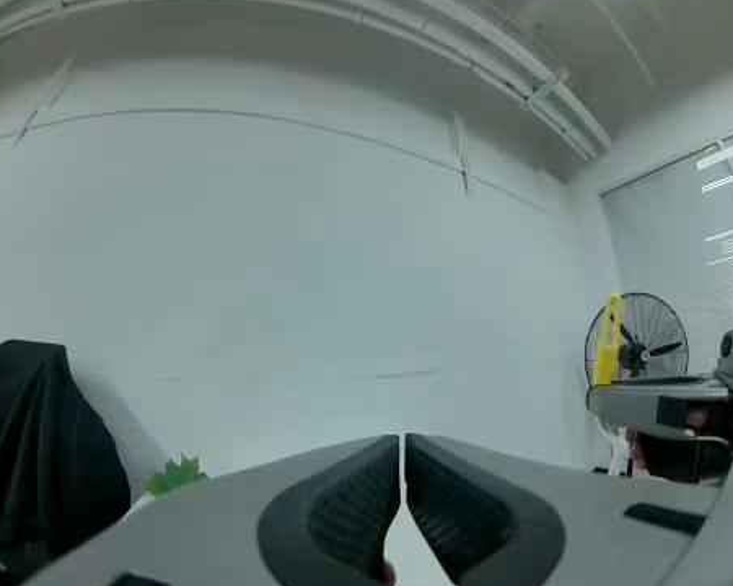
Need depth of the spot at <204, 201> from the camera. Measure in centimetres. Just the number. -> 86.2
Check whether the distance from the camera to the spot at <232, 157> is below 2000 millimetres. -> yes
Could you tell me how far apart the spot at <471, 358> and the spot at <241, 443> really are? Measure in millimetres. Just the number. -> 1019
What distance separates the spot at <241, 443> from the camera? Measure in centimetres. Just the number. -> 70.7
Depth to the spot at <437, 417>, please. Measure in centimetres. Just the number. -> 94.7
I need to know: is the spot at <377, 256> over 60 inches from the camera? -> no
